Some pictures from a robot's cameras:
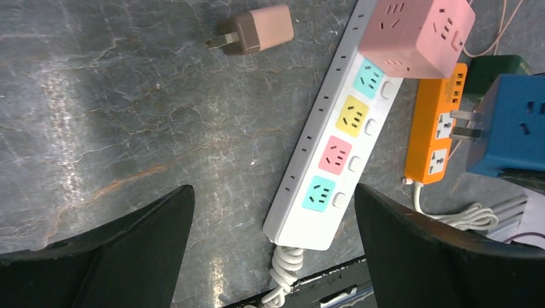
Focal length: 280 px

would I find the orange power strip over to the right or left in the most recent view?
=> right
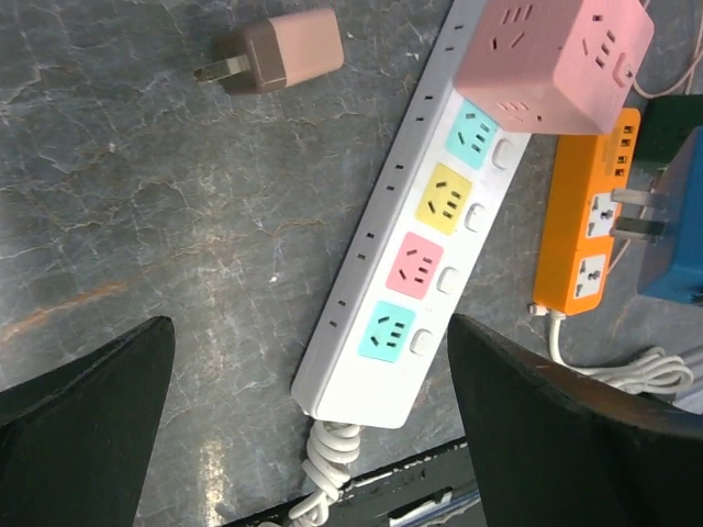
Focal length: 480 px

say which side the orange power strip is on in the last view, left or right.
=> right
